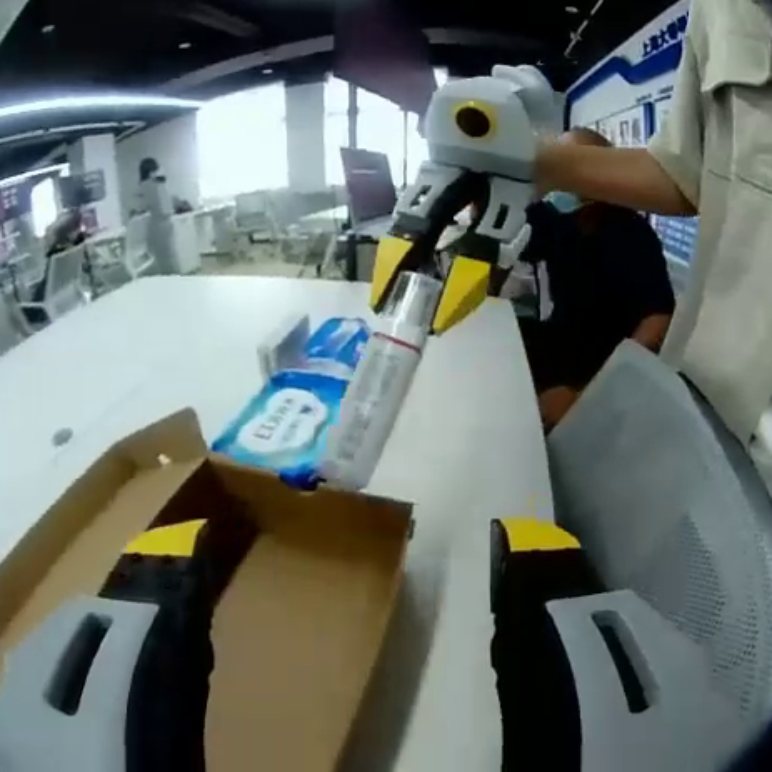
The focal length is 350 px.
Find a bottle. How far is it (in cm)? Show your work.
Location: (386, 370)
Opposite edges: (336, 484), (426, 275)
Size in pixels = √((426 − 336)² + (484 − 275)²) = 228 px
Real size ≈ 12.0 cm
Distance = focal length × real size ÷ size in pixels = 350 × 12.0 ÷ 228 = 18.4 cm
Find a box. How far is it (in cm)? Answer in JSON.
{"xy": [304, 606], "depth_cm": 21.8}
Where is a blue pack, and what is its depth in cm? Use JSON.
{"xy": [279, 434], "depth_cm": 33.2}
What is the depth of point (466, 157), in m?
0.197
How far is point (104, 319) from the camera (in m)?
0.737
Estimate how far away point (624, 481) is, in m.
0.247
